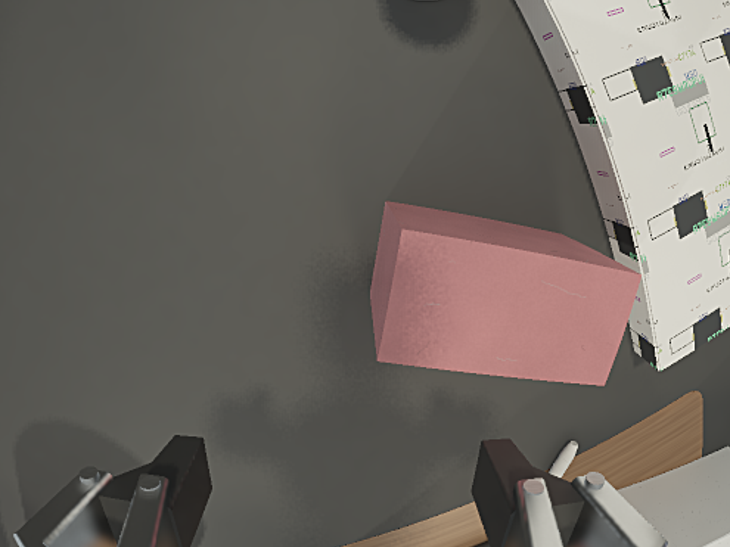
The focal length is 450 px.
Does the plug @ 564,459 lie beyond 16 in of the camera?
nope
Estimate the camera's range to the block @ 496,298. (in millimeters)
123 mm
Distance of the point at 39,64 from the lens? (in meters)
0.15 m
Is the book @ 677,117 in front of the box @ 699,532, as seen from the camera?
yep
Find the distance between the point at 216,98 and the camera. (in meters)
0.16 m
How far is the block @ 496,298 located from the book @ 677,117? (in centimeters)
11 cm
